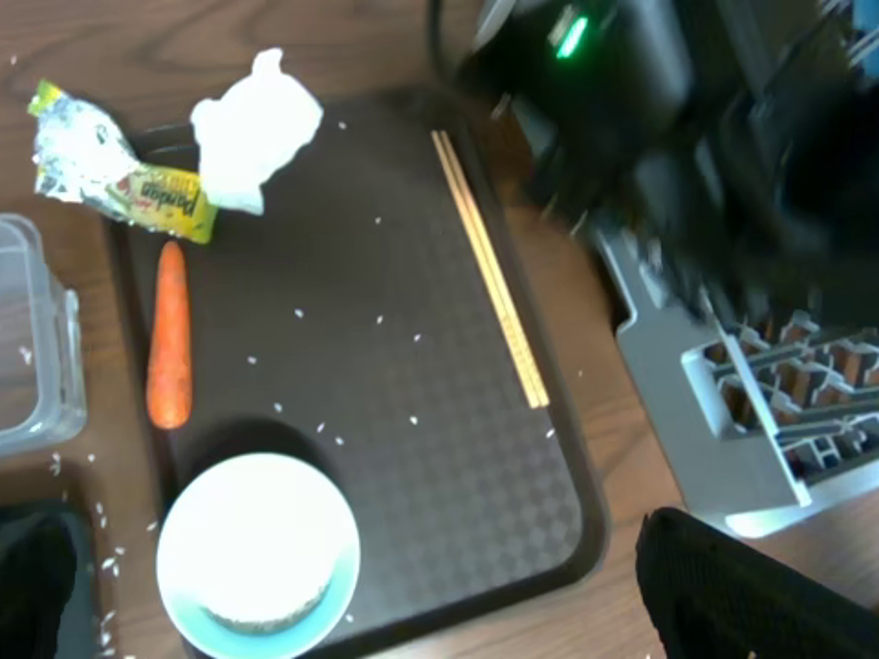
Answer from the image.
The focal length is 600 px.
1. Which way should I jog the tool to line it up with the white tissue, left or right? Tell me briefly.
Left.
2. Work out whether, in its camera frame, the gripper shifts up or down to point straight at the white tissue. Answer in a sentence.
It's up.
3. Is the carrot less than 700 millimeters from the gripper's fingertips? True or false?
True.
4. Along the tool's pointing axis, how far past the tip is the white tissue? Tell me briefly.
Still 409 millimeters.
